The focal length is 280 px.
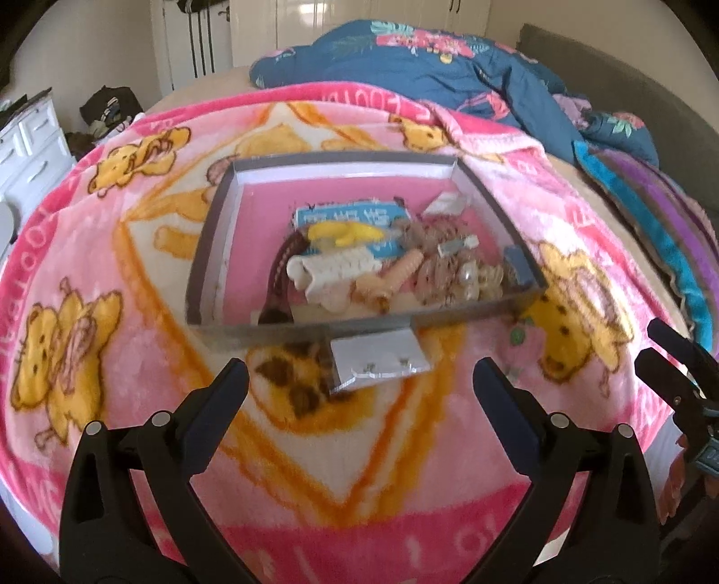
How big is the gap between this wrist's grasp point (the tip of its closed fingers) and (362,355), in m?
0.06

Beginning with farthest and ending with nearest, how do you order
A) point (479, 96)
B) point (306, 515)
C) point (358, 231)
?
point (479, 96) > point (358, 231) > point (306, 515)

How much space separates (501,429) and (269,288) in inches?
6.65

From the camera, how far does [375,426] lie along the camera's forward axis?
168 millimetres

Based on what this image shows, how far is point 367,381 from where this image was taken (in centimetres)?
17.3

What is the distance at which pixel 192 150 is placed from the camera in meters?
0.37

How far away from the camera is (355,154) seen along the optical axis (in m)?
0.32

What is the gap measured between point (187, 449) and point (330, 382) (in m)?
0.13

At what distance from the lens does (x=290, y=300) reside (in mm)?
217

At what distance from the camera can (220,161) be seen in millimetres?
351

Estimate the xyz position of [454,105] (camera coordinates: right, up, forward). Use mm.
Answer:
(218, 417, 512)

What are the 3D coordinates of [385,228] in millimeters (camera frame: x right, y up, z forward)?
(25, 55, 257)

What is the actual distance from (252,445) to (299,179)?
0.980ft

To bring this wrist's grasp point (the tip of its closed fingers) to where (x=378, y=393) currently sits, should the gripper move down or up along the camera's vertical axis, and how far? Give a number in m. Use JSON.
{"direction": "down", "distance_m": 0.040}

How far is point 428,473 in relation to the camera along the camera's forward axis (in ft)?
0.49

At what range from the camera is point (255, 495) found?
130 millimetres

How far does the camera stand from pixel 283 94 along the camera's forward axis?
0.46 metres

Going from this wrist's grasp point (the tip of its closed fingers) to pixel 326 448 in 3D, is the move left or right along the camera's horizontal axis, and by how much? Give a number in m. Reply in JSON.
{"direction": "left", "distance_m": 0.021}

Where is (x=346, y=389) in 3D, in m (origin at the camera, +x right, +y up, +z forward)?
(-0.009, -0.071, 0.181)

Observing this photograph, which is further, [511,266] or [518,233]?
[518,233]

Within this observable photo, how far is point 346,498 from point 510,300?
194 millimetres

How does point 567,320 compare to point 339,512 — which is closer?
point 339,512

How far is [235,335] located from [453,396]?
0.530 ft

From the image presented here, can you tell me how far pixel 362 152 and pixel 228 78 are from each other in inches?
41.96

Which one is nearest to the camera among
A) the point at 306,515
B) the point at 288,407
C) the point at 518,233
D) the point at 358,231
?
the point at 306,515

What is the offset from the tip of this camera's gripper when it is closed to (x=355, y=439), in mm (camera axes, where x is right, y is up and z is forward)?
(-2, -66, 32)

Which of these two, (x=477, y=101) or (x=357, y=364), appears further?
(x=477, y=101)
